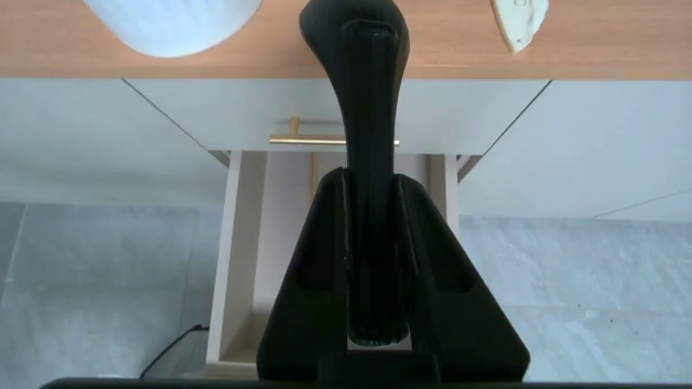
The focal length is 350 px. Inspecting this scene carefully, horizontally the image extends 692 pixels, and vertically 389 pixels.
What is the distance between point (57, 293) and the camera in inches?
42.58

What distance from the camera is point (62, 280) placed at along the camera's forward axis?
1.09 meters

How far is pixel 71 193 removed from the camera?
81.9 cm

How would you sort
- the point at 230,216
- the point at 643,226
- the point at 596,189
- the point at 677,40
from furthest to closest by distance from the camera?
the point at 643,226 > the point at 596,189 > the point at 230,216 > the point at 677,40

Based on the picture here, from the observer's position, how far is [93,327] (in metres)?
1.06

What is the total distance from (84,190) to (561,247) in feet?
4.04

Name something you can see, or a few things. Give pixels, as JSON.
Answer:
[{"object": "utensil", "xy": [362, 65]}]

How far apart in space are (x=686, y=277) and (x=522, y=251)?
1.435 feet

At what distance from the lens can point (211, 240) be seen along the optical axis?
1099 millimetres

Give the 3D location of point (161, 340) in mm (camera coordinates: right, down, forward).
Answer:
(-545, 443, 1045)

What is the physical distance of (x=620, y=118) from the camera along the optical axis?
16.68 inches

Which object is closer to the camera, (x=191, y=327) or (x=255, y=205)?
(x=255, y=205)

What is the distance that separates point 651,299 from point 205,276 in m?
1.27

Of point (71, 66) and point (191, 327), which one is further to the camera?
point (191, 327)

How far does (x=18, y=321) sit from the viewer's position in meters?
1.07

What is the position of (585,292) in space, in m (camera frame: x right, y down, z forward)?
(0.665, 0.275, 0.964)

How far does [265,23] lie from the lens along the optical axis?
12.39 inches

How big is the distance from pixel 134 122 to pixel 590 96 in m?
0.53
